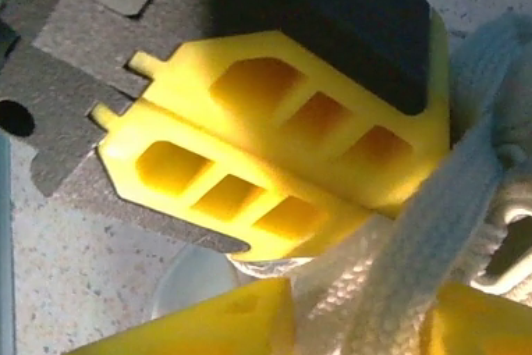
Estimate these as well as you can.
How far is the eyelet at (520, 244) from the end of the gripper fingers? Measure in meters.
0.033
